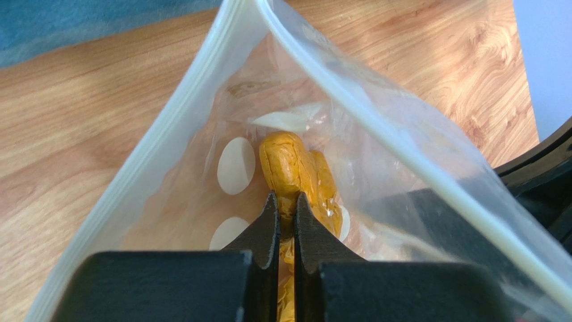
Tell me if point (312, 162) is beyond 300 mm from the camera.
No.
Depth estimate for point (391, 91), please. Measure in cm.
23.4 cm.
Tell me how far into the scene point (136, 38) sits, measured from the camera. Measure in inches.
5.4 in.
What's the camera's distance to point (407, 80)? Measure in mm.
248 mm.
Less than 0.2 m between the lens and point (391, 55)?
No.
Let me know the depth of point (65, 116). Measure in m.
0.123 m.
